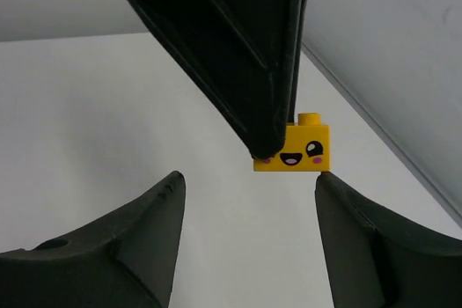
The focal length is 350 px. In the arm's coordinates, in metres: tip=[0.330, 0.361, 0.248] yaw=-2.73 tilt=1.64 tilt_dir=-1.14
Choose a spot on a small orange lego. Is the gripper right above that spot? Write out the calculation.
Small orange lego: pixel (304, 152)
Going straight down, the gripper lands at: (250, 182)
Gap right in the picture: about 0.018 m
Gap up in the picture: about 0.003 m
Picture right, in the arm's axes = (cos(yaw), sin(yaw)) = (cos(-2.73), sin(-2.73)) = (-0.916, -0.400)
Picture up, in the arm's axes = (-sin(yaw), cos(yaw)) = (0.400, -0.916)
Move = gap right * picture right + gap up * picture up = 0.018 * (-0.916, -0.400) + 0.003 * (0.400, -0.916) = (-0.015, -0.010) m
New position = tip + move = (0.330, 0.361) + (-0.015, -0.010) = (0.315, 0.351) m
Distance to move = sqrt((-0.015)^2 + (-0.010)^2) = 0.018 m
Lined up (within 0.02 m)? 0.018 < 0.02, so yes
